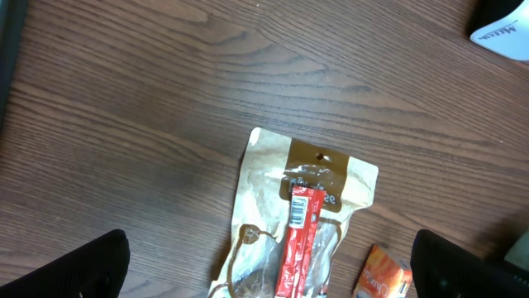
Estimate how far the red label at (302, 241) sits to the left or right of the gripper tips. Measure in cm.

right by 3.7 centimetres

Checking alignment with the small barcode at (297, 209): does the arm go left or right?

right

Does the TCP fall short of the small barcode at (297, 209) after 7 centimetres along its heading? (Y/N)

Y

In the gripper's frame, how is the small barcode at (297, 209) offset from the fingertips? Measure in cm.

right by 3.2 centimetres / down by 9.7 centimetres / forward by 14.1 centimetres

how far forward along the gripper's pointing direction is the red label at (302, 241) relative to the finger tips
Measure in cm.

13.3 centimetres

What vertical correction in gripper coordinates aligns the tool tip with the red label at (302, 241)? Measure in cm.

down by 13.1 centimetres

